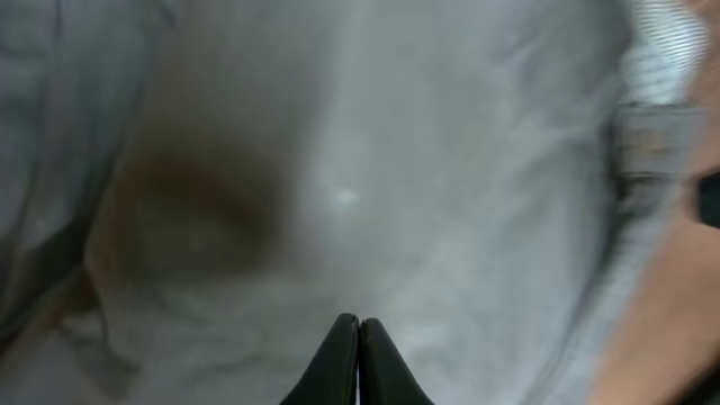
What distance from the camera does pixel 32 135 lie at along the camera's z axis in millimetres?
123

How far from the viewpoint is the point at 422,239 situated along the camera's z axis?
0.623 ft

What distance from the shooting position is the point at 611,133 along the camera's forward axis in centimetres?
21.5

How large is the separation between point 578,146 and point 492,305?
10.6 cm

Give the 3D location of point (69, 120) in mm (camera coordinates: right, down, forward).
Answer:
(-101, -29, 125)

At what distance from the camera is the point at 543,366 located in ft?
0.828

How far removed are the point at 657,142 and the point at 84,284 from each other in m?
0.316

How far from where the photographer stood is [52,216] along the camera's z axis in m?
0.130

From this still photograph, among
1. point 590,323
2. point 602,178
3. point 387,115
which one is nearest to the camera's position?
point 387,115

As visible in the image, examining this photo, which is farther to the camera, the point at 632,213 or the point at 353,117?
the point at 632,213

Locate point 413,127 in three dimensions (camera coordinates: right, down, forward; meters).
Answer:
(0.024, -0.036, 0.172)

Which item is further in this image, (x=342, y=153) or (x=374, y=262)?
(x=374, y=262)

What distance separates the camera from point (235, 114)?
0.471 feet

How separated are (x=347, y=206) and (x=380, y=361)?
4.22 inches

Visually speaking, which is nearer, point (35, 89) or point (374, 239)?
point (35, 89)

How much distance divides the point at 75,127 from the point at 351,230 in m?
0.114

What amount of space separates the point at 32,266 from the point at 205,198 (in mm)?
64

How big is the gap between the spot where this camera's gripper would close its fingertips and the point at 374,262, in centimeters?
8.9

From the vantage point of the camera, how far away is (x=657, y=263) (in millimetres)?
265

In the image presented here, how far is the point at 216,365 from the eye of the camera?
16.6 cm

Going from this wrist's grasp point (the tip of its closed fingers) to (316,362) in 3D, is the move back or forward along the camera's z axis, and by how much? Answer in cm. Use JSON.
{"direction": "back", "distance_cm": 2.8}

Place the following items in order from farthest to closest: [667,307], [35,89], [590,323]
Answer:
1. [667,307]
2. [590,323]
3. [35,89]

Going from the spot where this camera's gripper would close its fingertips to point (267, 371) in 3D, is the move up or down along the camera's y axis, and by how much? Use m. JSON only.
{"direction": "down", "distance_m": 0.048}

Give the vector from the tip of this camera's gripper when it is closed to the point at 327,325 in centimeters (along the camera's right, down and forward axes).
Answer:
(-1.6, 2.8, 8.9)

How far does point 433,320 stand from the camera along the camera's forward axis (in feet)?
0.679

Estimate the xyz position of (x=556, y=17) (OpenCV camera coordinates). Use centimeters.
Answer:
(9.8, -9.3, 18.2)

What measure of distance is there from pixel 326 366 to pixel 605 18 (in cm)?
22.5
